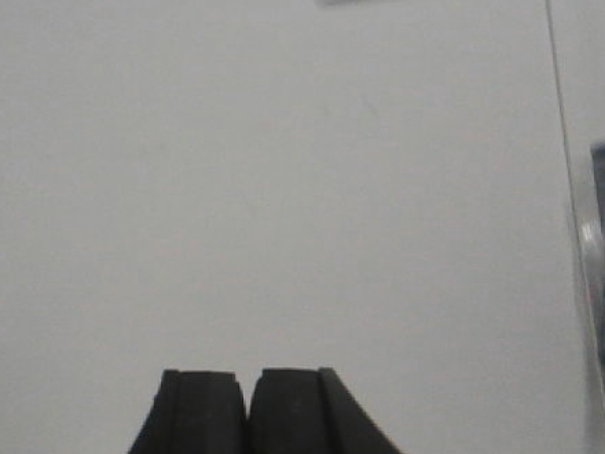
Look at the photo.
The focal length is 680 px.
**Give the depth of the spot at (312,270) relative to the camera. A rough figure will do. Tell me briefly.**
The camera depth at the spot at (312,270) is 926 millimetres.

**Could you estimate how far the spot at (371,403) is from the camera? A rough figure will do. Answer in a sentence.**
In this image, the depth of the spot at (371,403) is roughly 903 millimetres.

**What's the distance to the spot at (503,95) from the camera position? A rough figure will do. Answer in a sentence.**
From the viewpoint of this photo, the spot at (503,95) is 893 millimetres away.

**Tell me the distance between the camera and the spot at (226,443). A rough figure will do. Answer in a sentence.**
In camera coordinates, the spot at (226,443) has a depth of 89 millimetres.

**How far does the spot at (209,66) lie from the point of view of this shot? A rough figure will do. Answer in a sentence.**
The distance from the camera to the spot at (209,66) is 965 millimetres.

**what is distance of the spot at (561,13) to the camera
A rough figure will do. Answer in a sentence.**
The z-distance from the camera to the spot at (561,13) is 883 millimetres.

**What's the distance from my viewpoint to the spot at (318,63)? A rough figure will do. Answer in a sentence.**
The range from the camera to the spot at (318,63) is 937 millimetres.

